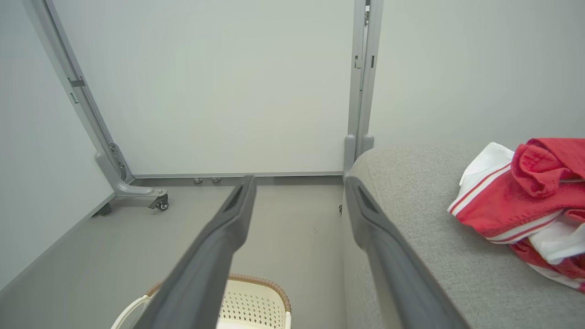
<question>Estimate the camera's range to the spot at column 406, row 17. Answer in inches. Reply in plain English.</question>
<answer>Seen from the camera, the spot at column 406, row 17 lies at a depth of 24.7 inches.</answer>
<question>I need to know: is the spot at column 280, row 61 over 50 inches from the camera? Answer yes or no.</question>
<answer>No</answer>
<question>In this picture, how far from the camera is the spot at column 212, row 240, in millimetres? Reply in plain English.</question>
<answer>The distance from the camera to the spot at column 212, row 240 is 75 millimetres.</answer>
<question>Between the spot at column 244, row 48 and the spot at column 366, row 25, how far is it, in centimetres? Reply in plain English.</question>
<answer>The distance from the spot at column 366, row 25 to the spot at column 244, row 48 is 37.8 centimetres.</answer>
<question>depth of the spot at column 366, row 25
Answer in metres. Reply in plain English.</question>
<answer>The spot at column 366, row 25 appears at a camera distance of 0.654 metres.</answer>
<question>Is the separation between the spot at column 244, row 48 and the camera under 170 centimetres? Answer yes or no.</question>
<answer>Yes</answer>
